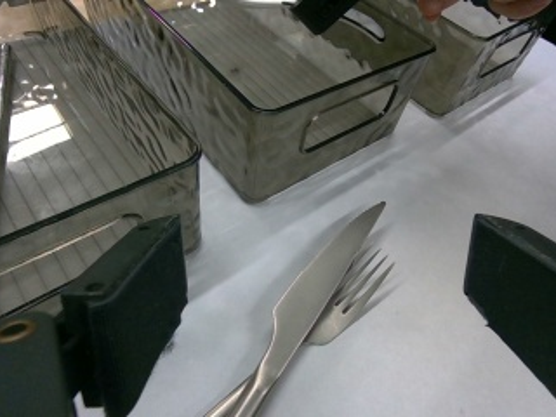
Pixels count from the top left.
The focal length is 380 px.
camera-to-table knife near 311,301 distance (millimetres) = 193
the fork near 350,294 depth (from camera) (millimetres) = 211
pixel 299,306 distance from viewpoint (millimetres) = 191
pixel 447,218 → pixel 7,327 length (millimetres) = 257
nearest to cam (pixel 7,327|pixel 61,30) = pixel 7,327
